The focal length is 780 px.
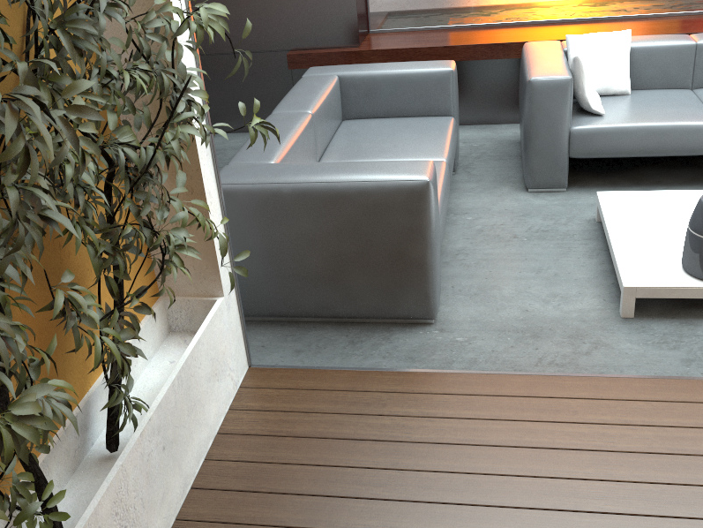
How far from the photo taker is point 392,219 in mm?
3085

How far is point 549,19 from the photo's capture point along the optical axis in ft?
18.7

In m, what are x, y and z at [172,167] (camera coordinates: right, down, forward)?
(-0.61, -0.33, 2.64)

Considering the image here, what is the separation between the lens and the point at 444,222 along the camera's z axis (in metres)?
3.53

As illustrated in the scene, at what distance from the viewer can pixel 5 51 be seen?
1698mm

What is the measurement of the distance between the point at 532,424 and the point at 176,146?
1513 millimetres

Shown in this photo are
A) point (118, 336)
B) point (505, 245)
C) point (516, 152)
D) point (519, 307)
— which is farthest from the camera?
point (516, 152)

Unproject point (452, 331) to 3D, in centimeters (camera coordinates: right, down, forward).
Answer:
(42, 28, 325)

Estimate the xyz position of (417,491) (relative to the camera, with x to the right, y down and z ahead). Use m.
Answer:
(0.21, 0.71, 2.43)

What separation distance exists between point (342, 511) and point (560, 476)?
685 mm

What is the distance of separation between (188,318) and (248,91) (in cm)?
330

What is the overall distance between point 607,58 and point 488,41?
0.99 metres

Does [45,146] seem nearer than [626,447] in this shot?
Yes

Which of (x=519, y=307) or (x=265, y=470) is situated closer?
(x=265, y=470)

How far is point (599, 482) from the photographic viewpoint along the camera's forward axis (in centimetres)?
241

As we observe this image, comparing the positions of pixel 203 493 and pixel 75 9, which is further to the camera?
pixel 203 493

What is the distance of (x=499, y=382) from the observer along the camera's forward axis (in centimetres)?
289

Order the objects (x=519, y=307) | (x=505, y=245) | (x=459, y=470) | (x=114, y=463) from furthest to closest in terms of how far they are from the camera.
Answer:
(x=505, y=245)
(x=519, y=307)
(x=459, y=470)
(x=114, y=463)

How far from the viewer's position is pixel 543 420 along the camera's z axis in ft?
8.80

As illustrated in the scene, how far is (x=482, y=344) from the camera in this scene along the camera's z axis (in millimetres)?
3147

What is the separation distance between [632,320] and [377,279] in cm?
106

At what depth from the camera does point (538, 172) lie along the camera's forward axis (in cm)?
440

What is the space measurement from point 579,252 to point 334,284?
1.29m
